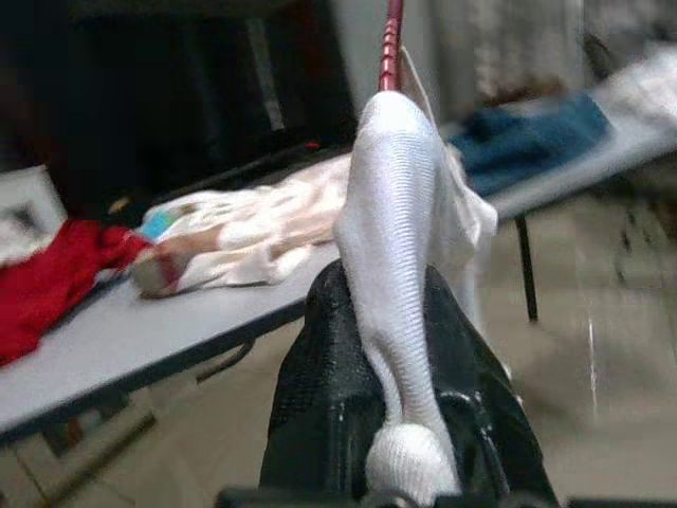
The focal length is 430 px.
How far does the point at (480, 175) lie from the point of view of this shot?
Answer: ~51.8 cm
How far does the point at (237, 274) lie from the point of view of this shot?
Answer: ~42.8 cm
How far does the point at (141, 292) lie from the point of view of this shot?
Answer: ~48.5 cm
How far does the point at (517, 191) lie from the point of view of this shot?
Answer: ~47.8 cm
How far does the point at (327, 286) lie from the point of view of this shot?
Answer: ~7.2 cm
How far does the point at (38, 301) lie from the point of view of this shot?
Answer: ~43.0 cm
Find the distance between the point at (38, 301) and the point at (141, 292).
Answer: ~9.5 cm
